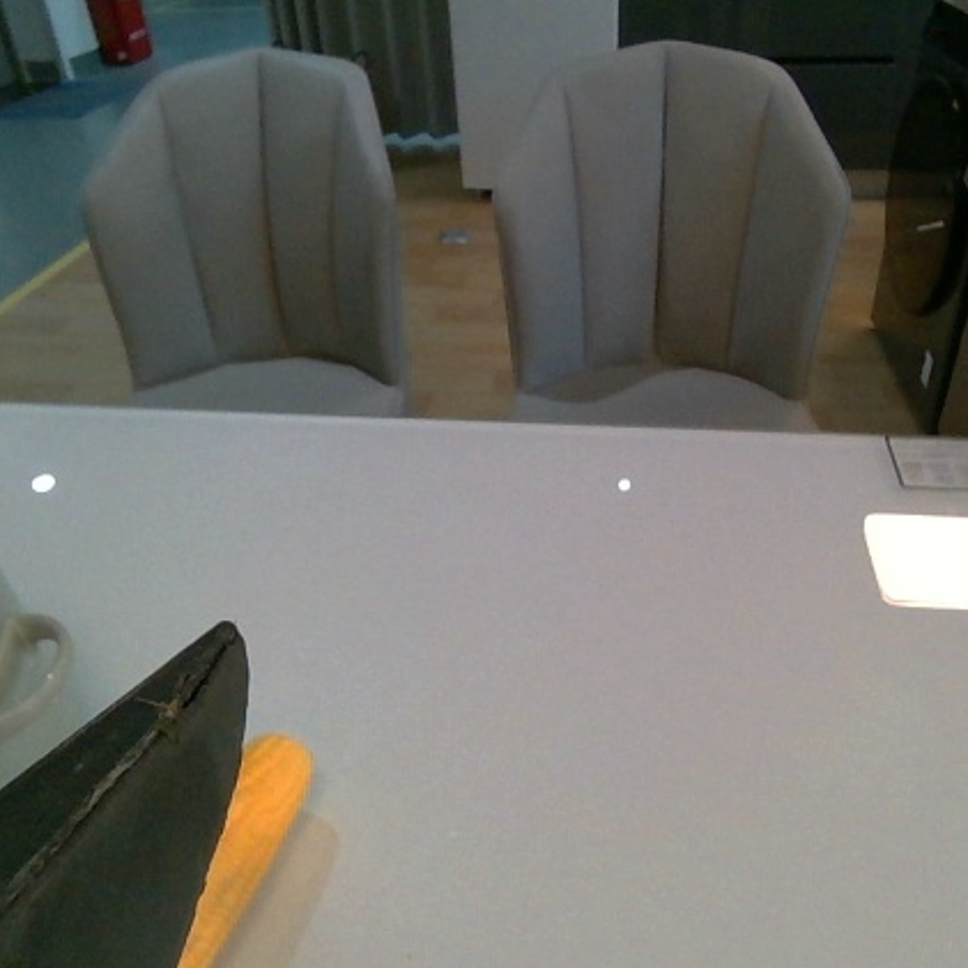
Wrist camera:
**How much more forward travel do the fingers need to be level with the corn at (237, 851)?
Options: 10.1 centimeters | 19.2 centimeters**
19.2 centimeters

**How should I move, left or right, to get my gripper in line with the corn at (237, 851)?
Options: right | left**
left

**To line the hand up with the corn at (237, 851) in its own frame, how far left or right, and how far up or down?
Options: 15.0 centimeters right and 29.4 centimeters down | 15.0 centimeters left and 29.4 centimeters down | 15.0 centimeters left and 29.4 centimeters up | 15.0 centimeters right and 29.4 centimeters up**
15.0 centimeters left and 29.4 centimeters down

